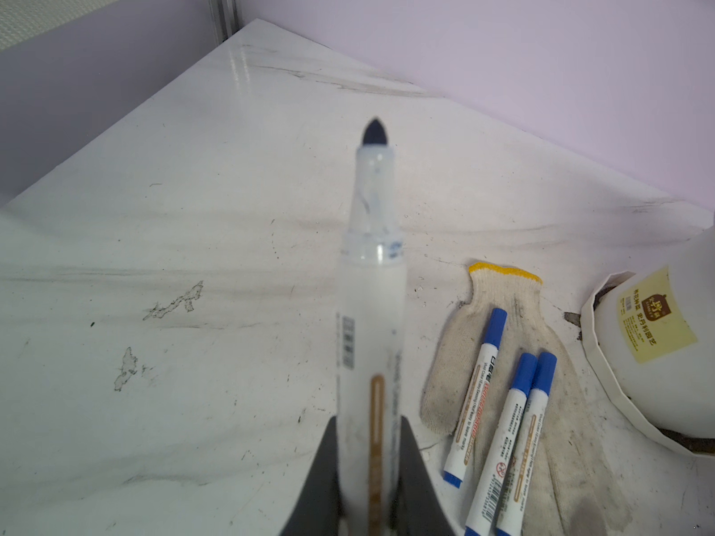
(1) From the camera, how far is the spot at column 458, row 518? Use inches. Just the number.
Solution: 8.3
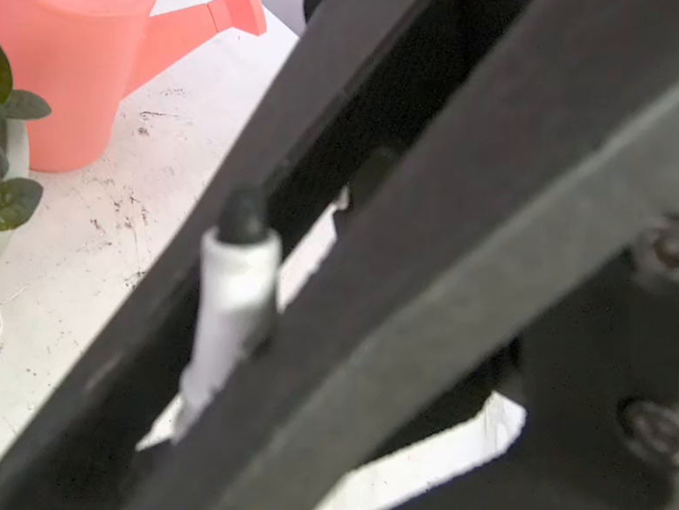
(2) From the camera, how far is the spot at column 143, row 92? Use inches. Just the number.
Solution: 17.6
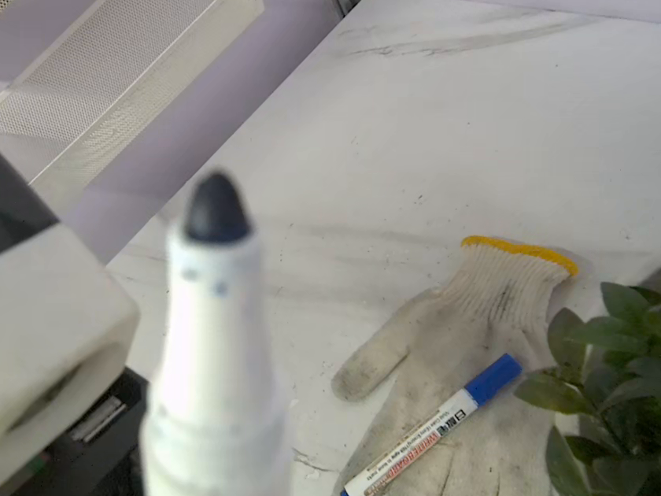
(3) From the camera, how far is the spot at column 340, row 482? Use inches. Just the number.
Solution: 15.0
